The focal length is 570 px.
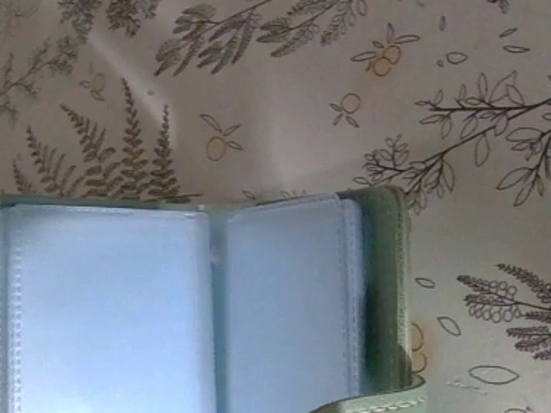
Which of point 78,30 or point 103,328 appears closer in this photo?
point 103,328

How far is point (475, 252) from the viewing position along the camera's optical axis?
5.29 inches

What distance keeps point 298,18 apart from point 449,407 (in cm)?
11.6

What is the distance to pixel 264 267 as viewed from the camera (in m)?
0.162

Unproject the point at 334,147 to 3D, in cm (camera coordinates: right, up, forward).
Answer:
(1.7, 1.6, 16.1)

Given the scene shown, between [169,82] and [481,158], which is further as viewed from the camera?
[169,82]

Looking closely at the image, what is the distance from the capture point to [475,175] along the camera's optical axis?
0.443 ft

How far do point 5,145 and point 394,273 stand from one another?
222 millimetres

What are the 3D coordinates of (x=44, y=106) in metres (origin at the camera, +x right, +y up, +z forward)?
(-0.103, 0.044, 0.260)

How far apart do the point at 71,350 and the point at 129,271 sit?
2.6cm

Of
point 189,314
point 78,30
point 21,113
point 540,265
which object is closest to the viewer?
point 540,265

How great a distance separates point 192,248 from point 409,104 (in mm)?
75

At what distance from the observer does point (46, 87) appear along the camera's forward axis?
0.259 metres

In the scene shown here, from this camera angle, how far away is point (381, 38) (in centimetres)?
15.3

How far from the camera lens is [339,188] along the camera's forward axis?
160mm

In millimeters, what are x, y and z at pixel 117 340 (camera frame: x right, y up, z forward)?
(-43, -37, 155)

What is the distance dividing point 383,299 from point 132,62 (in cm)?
13.9

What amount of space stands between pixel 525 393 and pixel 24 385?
0.395 feet

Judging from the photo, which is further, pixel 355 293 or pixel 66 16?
pixel 66 16

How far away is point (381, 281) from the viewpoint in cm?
13.5

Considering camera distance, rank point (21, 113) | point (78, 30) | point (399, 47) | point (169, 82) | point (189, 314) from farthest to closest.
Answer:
1. point (21, 113)
2. point (78, 30)
3. point (169, 82)
4. point (189, 314)
5. point (399, 47)

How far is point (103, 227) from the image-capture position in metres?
0.155

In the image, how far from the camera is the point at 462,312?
0.444 ft
